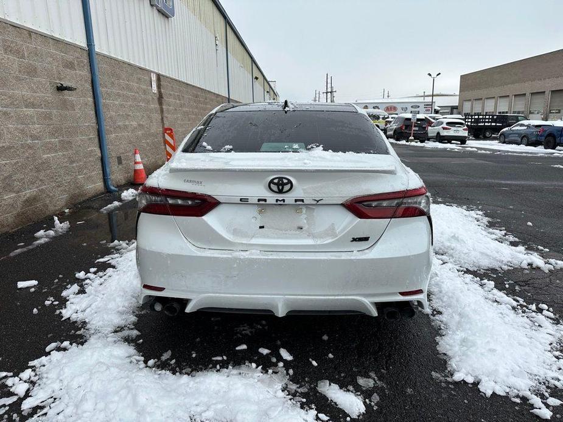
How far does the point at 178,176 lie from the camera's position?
251 cm

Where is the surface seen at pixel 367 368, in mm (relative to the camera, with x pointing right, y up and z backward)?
(546, -1005, -2582)

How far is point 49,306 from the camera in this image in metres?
3.39

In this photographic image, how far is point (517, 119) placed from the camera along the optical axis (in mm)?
32094

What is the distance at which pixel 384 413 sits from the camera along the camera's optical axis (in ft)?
7.20

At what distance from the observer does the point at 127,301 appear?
342 cm

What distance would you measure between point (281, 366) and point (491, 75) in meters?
58.5

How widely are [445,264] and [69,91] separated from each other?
638cm

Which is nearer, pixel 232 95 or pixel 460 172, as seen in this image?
pixel 460 172

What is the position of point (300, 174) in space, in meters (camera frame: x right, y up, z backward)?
(0.11, 0.22, -2.38)

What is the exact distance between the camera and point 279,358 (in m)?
2.67

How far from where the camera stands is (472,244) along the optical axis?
4.87m

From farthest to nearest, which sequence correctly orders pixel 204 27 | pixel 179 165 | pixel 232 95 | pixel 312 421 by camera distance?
1. pixel 232 95
2. pixel 204 27
3. pixel 179 165
4. pixel 312 421

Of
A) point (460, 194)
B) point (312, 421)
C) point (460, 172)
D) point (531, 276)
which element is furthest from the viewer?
point (460, 172)

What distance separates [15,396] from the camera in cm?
229

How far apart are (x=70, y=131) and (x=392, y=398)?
6.58 m

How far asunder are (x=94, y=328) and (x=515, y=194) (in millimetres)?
8417

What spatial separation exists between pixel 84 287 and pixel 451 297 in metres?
3.27

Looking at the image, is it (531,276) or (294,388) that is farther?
(531,276)

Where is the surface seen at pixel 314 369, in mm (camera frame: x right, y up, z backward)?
(208, -1005, -2572)

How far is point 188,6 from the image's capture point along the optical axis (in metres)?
14.7

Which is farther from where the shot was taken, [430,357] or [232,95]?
[232,95]

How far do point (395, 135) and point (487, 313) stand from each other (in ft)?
91.8
